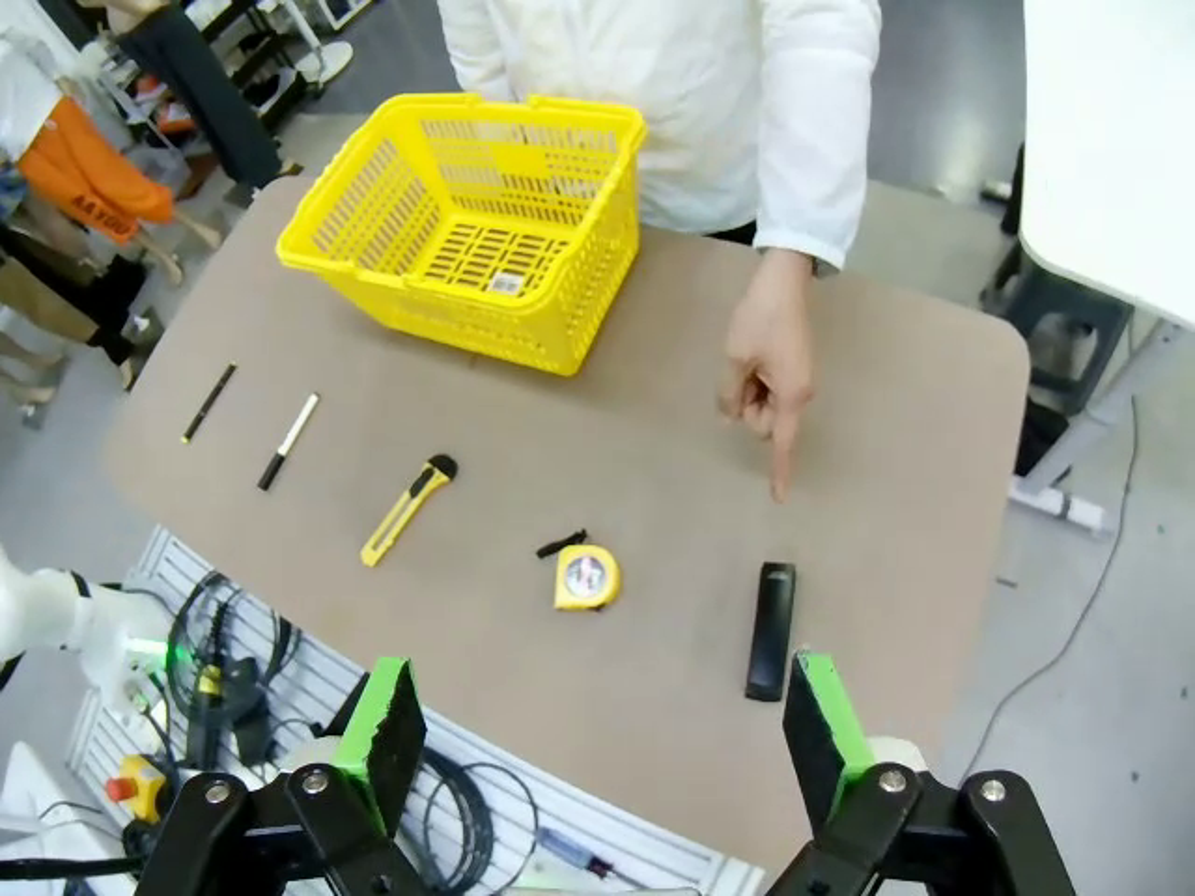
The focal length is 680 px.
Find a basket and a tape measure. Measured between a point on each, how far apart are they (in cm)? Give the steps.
Basket: pixel (475, 223), depth ≈ 83.8 cm
Tape measure: pixel (587, 574), depth ≈ 61.5 cm
Gap in the image plane ≈ 44.1 cm
Depth gap = 83.8 − 61.5 = 22.3 cm
Total distance = √(gap in the image plane² + depth gap²) = √(44.1² + 22.3²) = 49.4 cm
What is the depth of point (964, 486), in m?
0.584
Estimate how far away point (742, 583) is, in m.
0.601
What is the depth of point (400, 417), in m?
0.758
